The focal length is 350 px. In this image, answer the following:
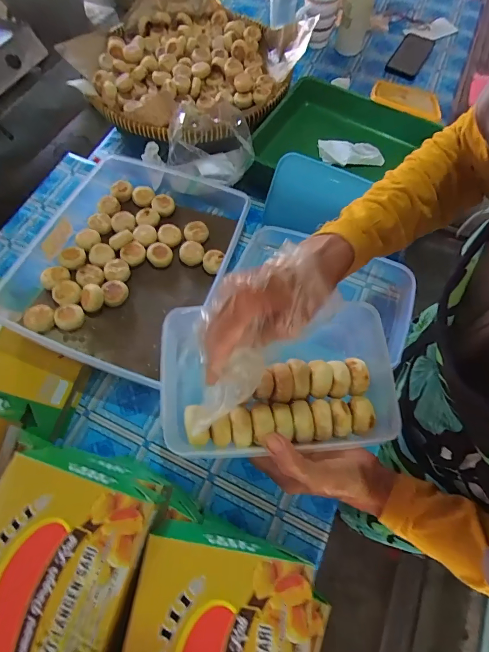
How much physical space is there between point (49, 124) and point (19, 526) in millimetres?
1275

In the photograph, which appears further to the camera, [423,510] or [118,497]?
[423,510]

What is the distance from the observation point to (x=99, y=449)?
48.4 centimetres

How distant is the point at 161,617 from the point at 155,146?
2.194 ft

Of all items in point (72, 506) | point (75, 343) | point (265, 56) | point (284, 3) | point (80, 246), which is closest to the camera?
point (72, 506)

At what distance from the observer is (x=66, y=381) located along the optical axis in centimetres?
49.2

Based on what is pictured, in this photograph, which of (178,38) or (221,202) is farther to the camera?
(178,38)

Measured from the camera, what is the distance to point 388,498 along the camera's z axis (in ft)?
1.02

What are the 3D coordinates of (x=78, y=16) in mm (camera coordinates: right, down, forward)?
(-635, -1181, 1311)

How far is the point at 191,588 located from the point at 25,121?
1.35m

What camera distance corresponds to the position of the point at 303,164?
0.58 meters

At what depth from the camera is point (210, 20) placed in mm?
789

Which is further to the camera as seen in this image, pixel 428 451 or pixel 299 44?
pixel 299 44

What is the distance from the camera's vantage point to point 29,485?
0.889 feet

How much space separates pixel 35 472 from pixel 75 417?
0.23 m

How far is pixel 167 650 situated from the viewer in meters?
0.23

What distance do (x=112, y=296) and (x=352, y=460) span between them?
400 millimetres

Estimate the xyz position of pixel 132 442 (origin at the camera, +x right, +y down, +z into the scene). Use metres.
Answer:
(-0.157, 0.162, 0.483)

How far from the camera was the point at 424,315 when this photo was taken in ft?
1.60

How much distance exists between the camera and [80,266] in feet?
1.82

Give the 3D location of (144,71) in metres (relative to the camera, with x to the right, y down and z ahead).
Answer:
(-0.209, -0.533, 0.724)

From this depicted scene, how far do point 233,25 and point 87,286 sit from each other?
68.1cm

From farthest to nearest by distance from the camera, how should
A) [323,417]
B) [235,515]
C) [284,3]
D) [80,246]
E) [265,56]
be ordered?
[284,3] → [265,56] → [80,246] → [235,515] → [323,417]
